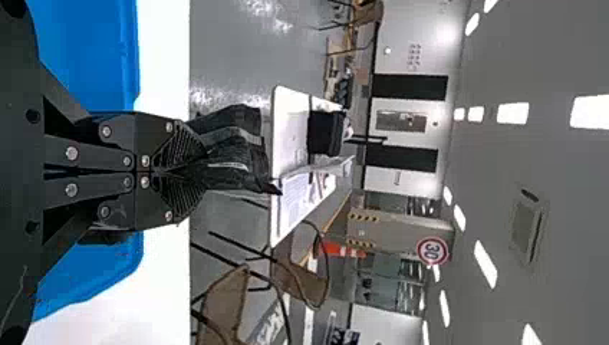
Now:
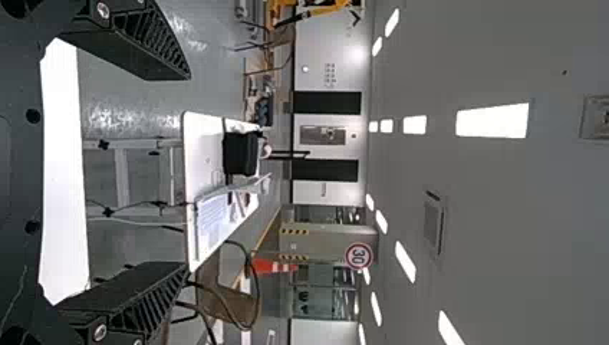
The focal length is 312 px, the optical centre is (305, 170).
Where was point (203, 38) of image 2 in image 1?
[290, 16]
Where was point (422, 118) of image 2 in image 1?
[524, 106]
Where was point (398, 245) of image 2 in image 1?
[478, 244]
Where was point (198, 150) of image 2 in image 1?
[286, 126]
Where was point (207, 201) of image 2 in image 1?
[291, 179]
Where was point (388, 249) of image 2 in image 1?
[465, 247]
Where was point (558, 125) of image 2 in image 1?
out of view
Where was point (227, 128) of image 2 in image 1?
[313, 106]
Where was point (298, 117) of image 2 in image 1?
[376, 101]
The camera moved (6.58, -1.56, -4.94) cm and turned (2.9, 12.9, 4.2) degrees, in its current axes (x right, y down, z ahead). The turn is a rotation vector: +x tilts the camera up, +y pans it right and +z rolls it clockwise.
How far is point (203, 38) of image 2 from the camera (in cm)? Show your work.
Same point in image 1: (290, 16)
Lens distortion: small
Corrected for the turn = (290, 16) rotated by (-2.9, -12.9, -4.2) degrees = (208, 34)
Parallax in x = 208 - 203 = 5 px, too small to triangulate
Depth by eye ≈ 308.2 cm
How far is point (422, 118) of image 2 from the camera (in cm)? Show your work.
Same point in image 1: (524, 106)
Lens distortion: small
Corrected for the turn = (524, 106) rotated by (-2.9, -12.9, -4.2) degrees = (427, 117)
Parallax in x = 427 - 422 = 5 px, too small to triangulate
Depth by eye ≈ 470.6 cm
